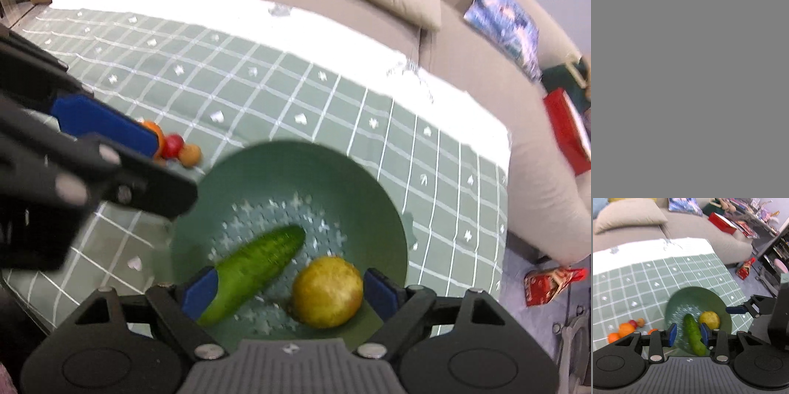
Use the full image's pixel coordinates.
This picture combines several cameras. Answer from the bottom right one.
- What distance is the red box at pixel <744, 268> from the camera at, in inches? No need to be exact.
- 47 in
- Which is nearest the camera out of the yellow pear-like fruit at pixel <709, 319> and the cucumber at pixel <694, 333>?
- the cucumber
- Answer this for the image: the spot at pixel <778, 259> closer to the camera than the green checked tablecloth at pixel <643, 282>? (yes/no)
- no
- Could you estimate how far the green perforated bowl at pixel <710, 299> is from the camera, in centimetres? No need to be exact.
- 35 cm
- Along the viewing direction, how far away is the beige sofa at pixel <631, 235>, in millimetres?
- 468 mm
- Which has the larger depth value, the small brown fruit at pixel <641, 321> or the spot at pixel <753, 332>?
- the small brown fruit at pixel <641, 321>
